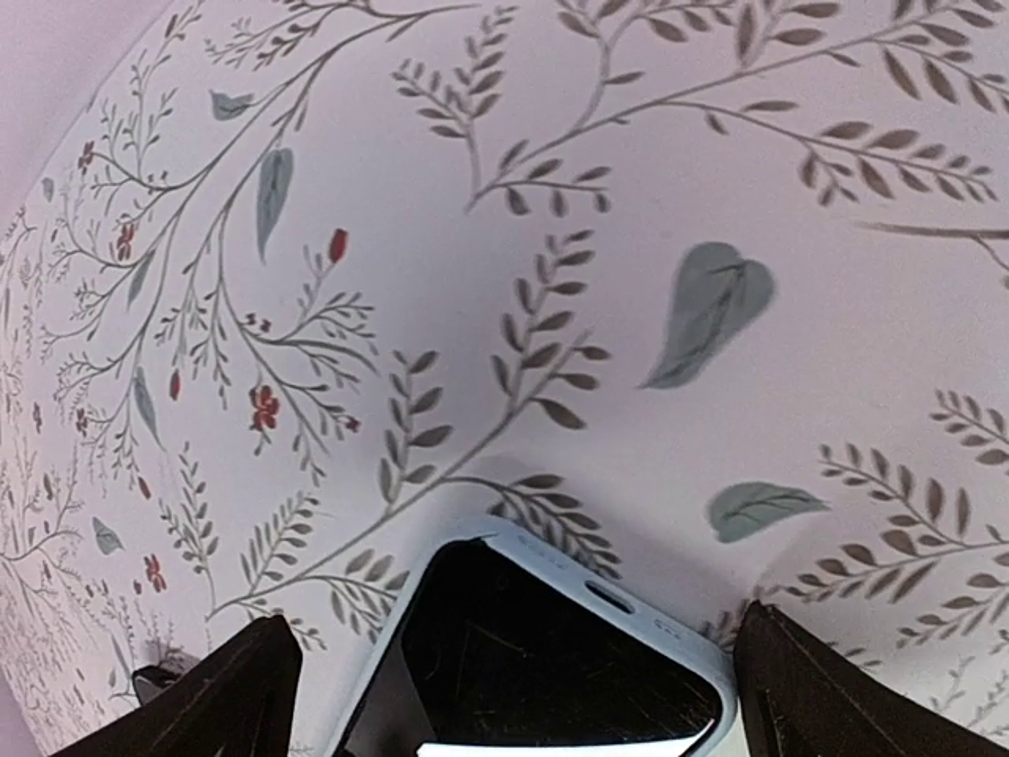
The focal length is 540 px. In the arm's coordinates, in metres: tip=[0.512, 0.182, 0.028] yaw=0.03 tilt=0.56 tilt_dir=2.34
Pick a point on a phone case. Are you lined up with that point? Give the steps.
Phone case: pixel (547, 563)
Going straight down, the gripper lands at: (535, 626)
Gap right in the picture ≈ 0.001 m
Gap up in the picture ≈ 0.012 m
Picture right, in the arm's axes = (cos(yaw), sin(yaw)) = (cos(0.03), sin(0.03)) = (1.000, 0.030)
Picture up, in the arm's axes = (-sin(yaw), cos(yaw)) = (-0.030, 1.000)
Move = gap right × picture right + gap up × picture up = 0.001 × (1.000, 0.030) + 0.012 × (-0.030, 1.000) = (0.001, 0.012) m
Goal = tip + move = (0.512, 0.182) + (0.001, 0.012) = (0.513, 0.194) m
Distance to move = √(0.001² + 0.012²) = 0.012 m
Lined up (within 0.02 m)? 0.012 < 0.02, so yes
